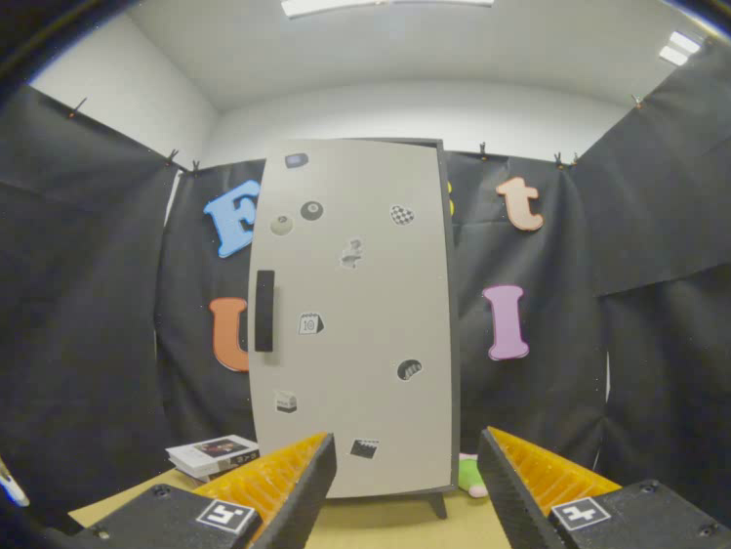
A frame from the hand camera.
Between the tall pale grey shoe cabinet at [350, 316] and the surface at [356, 88], the object deeper in the scene is the surface at [356, 88].
Between the surface at [376, 457] and the surface at [517, 389], the object deeper in the scene is the surface at [517, 389].
Between the surface at [566, 411] and the surface at [332, 212], the object deeper in the scene is the surface at [566, 411].
Between the surface at [595, 388] and the surface at [642, 472], the object deeper in the scene is the surface at [595, 388].
Taking depth into account, the surface at [642, 472] and the tall pale grey shoe cabinet at [350, 316] are 1222 mm apart.
